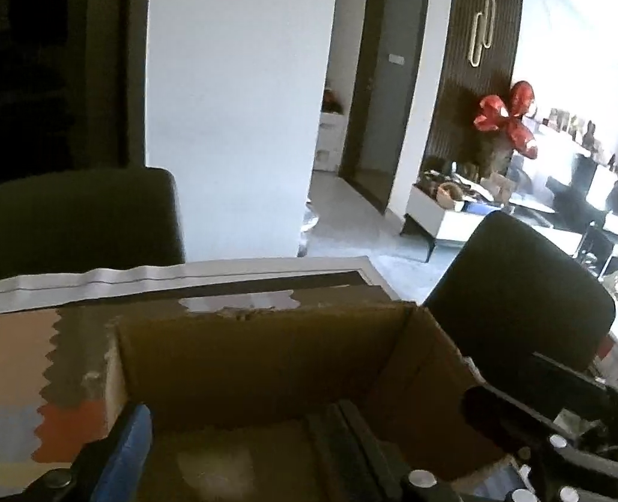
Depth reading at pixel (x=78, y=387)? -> 314mm
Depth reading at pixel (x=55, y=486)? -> 57mm
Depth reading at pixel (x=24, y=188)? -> 513mm
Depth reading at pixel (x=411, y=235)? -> 2688mm
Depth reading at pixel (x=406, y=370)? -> 296mm
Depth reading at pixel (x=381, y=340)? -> 299mm
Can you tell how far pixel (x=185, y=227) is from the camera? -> 1329mm
